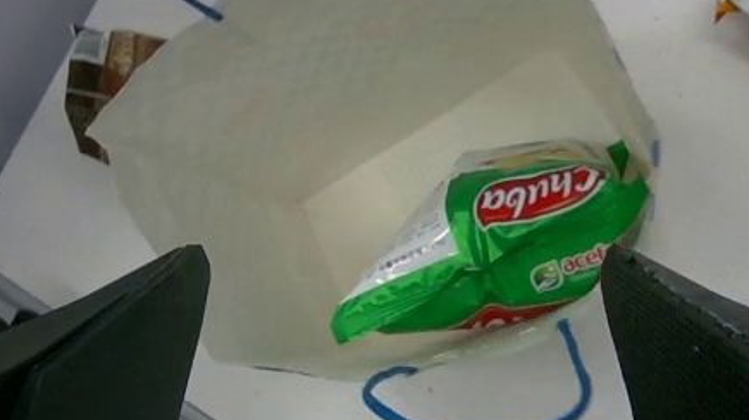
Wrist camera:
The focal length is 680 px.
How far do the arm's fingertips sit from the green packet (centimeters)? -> 20 cm
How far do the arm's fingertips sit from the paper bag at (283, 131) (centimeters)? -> 38 cm
